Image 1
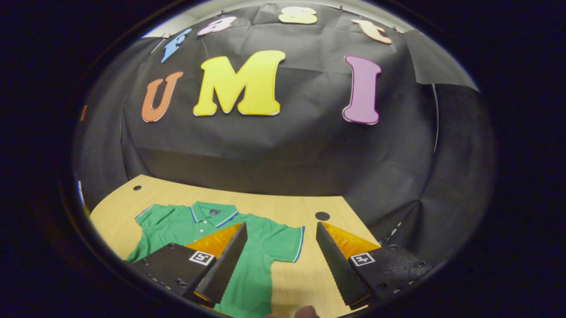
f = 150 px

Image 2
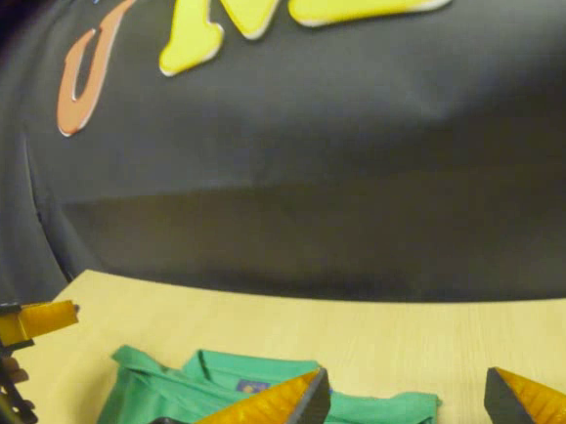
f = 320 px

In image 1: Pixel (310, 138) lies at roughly 497 millimetres from the camera.
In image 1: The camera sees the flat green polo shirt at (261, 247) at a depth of 305 millimetres.
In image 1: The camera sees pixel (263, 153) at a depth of 511 millimetres.
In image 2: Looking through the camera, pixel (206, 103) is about 330 millimetres away.
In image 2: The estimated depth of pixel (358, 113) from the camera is 257 millimetres.
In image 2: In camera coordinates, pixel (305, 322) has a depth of 356 millimetres.
